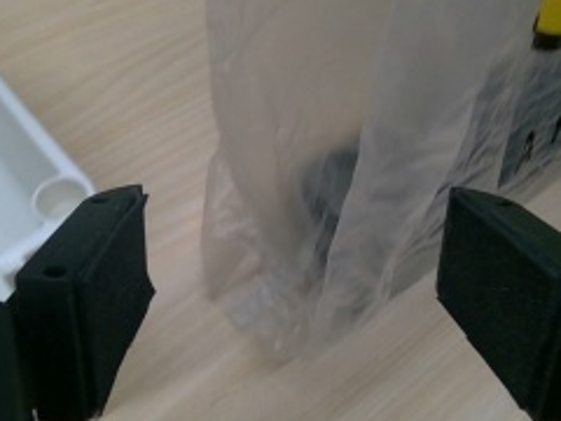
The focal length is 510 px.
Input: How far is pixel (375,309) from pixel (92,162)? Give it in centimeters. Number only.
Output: 15.6
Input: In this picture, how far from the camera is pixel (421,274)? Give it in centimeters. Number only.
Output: 23.4
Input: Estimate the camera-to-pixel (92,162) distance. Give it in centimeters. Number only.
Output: 25.5
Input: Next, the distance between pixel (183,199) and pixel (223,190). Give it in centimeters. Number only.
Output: 2.1
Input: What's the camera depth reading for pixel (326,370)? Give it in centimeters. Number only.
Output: 20.9
